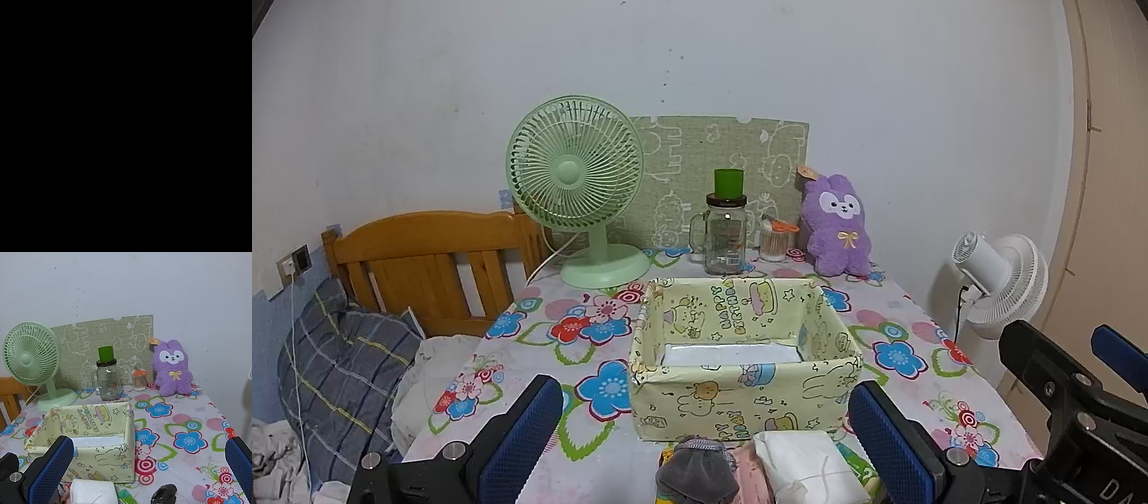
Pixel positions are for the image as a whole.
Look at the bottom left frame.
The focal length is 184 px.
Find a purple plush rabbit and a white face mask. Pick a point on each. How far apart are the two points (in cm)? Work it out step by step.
Purple plush rabbit: at (174, 368), depth ≈ 63.6 cm
White face mask: at (93, 503), depth ≈ 20.8 cm
Difference in the image plane ≈ 28.0 cm
Depth difference = 63.6 − 20.8 = 42.8 cm
Total distance = √(difference in the image plane² + depth difference²) = √(28.0² + 42.8²) = 51.1 cm
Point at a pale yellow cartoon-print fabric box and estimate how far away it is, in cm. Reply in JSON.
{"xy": [103, 461], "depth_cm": 27.4}
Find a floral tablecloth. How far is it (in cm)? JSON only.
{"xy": [189, 441], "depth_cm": 40.9}
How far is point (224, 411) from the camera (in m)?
0.87
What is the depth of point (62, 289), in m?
0.60
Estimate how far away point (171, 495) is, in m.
0.23
